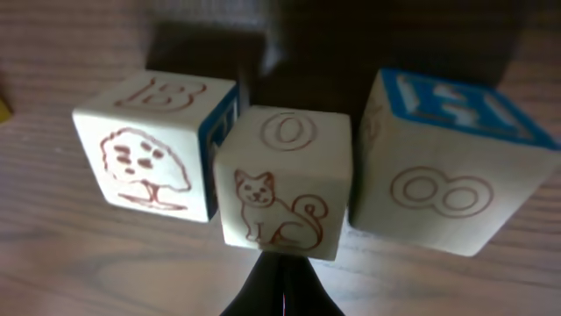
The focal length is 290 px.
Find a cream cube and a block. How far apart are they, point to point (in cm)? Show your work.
Cream cube: pixel (458, 157), depth ≈ 5.1 cm
Block: pixel (154, 125), depth ≈ 6.1 cm
Offset in the image plane ≈ 5.9 cm
Depth offset = 6.1 − 5.1 = 1.0 cm
Straight-line distance = √(offset in the image plane² + depth offset²) = √(5.9² + 1.0²) = 6.0 cm
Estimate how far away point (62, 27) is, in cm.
8.2
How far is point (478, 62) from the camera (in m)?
0.069
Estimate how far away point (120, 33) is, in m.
0.080
